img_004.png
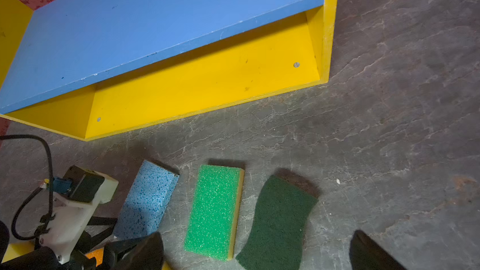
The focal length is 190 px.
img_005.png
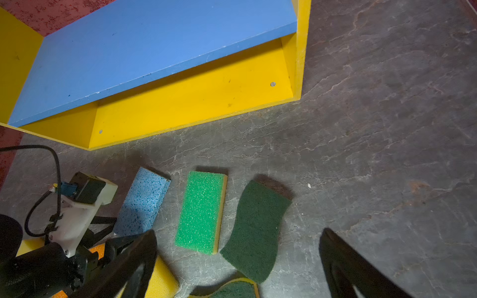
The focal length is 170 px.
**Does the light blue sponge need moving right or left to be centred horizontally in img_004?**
right

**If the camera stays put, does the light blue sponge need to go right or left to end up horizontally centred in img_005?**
right

